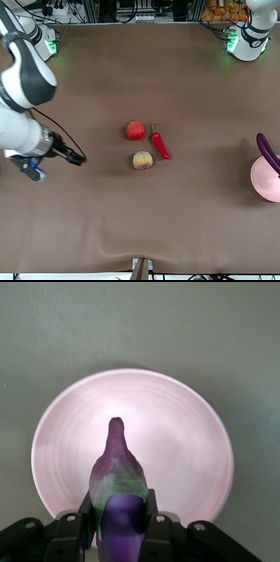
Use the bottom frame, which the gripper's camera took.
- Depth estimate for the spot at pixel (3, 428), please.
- 246 millimetres.
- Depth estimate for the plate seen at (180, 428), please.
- 230 millimetres.
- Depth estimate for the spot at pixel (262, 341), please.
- 218 millimetres.
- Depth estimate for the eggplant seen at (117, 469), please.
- 128 millimetres.
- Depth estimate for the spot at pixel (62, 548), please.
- 86 millimetres.
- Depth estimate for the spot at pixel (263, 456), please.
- 246 millimetres.
